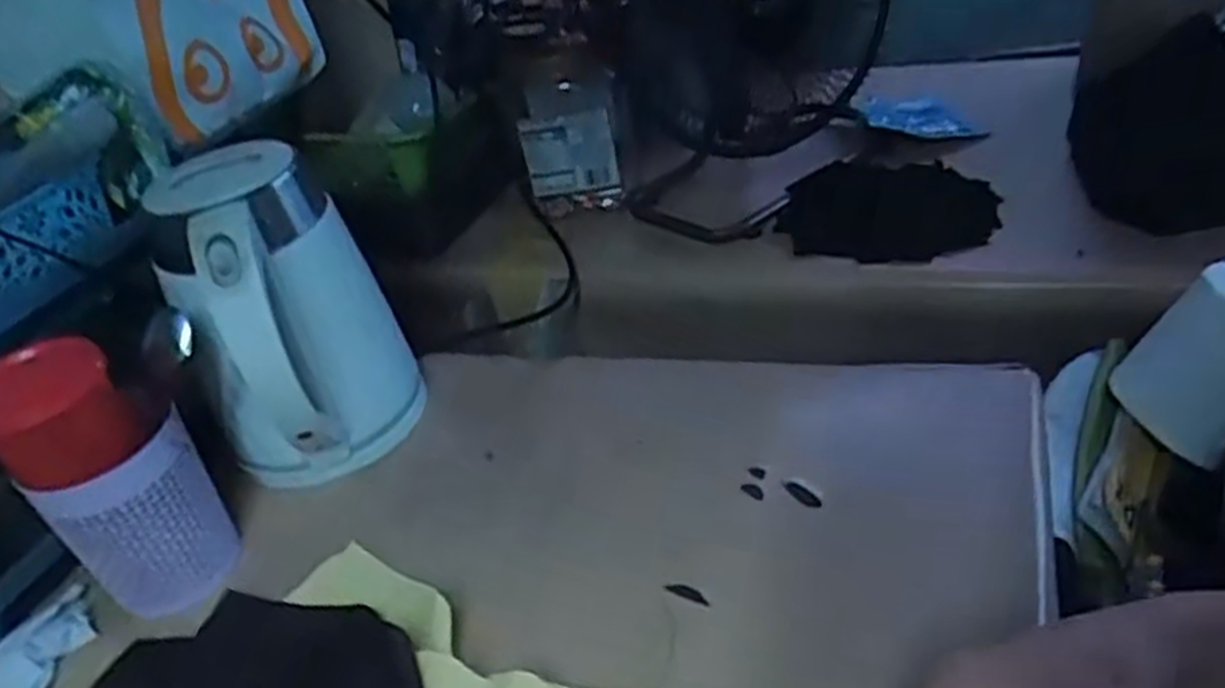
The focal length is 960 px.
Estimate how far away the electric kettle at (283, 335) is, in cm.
65.4
